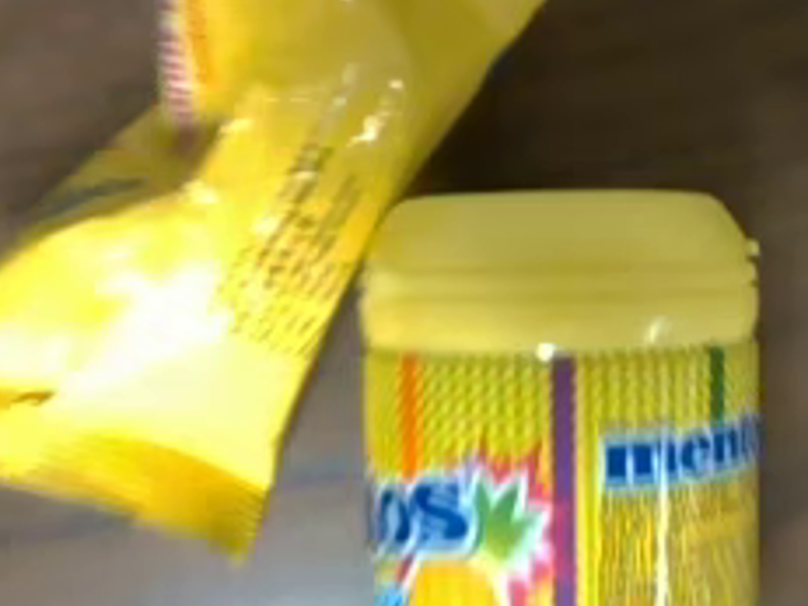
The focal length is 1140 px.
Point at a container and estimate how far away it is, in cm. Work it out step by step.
Location: (561, 306)
Edge pixels: (372, 555), (753, 543)
Size in the image = √((753 - 372)² + (555 - 543)²) = 381 px
Physical size ≈ 5.1 cm
Depth = focal length · physical size / size in the image = 1140 · 5.1 / 381 = 15.3 cm
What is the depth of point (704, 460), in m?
0.145
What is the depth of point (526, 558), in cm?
14.1
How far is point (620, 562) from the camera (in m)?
0.141
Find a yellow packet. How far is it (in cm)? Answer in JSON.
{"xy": [96, 380], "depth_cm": 16.7}
